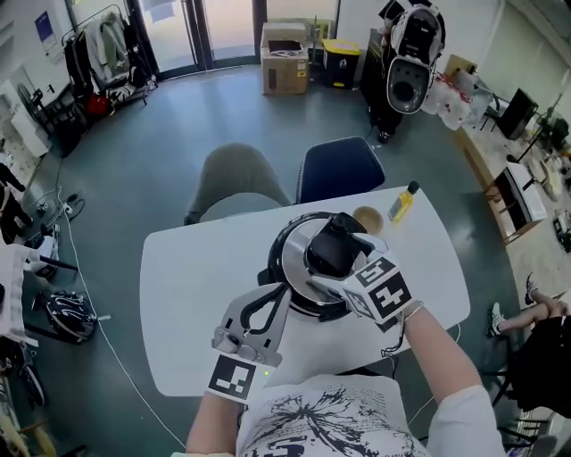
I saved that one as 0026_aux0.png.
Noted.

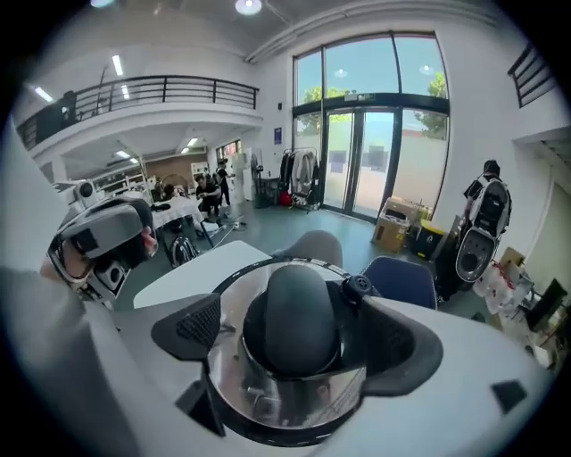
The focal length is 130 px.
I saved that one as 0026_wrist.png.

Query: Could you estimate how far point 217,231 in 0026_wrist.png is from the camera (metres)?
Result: 2.89 meters
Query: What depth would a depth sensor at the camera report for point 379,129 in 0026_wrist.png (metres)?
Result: 2.42 meters
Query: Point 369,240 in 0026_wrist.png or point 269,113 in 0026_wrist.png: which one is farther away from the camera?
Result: point 269,113 in 0026_wrist.png
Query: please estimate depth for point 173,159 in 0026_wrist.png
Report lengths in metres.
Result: 5.46 meters
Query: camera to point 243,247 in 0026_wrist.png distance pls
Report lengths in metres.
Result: 0.85 meters
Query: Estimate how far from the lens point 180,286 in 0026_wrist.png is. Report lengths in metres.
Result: 0.52 meters
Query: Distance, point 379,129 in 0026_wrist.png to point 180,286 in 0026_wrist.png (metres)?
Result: 4.32 meters
